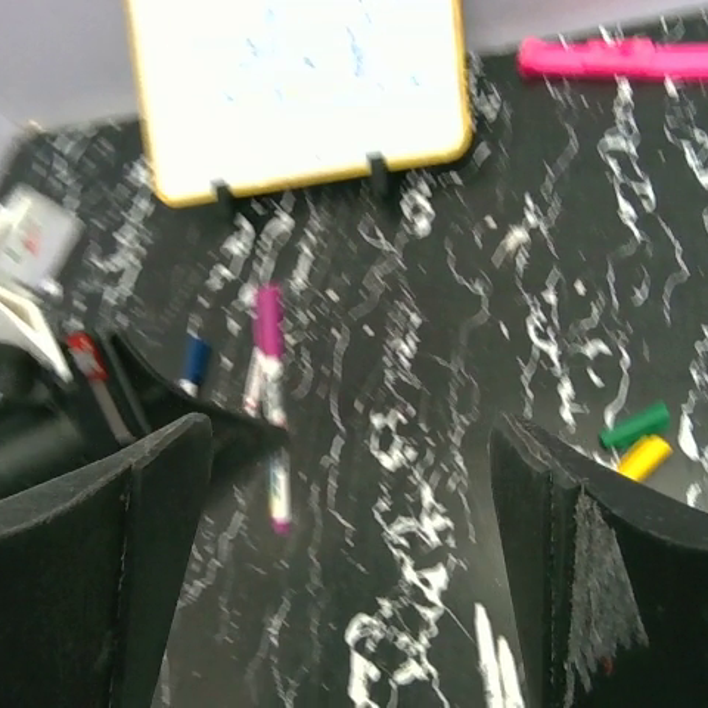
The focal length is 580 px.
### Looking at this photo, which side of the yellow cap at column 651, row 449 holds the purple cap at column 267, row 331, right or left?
left

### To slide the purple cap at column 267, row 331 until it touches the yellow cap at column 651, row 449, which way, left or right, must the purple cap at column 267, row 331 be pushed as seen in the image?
right

